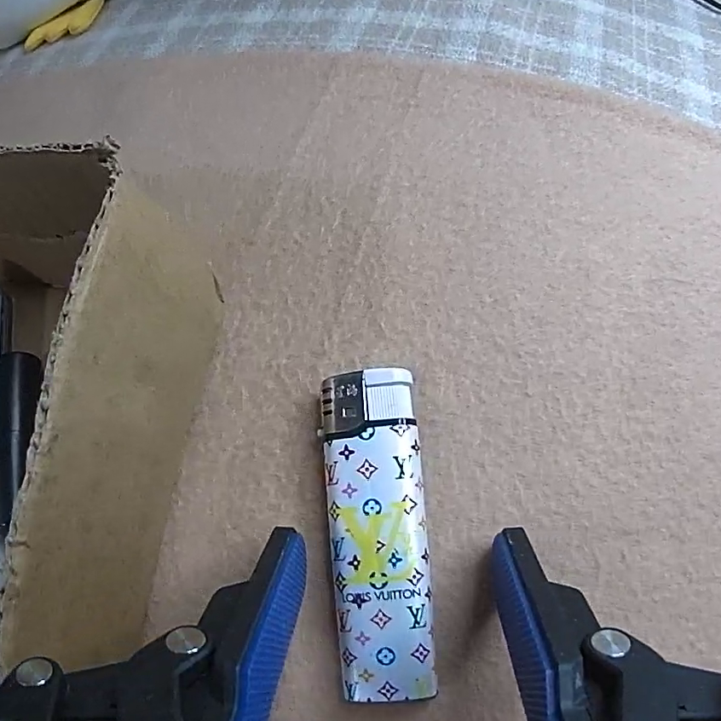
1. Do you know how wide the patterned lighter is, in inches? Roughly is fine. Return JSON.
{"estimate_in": 1}
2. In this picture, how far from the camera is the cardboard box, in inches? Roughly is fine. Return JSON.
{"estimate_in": 3}
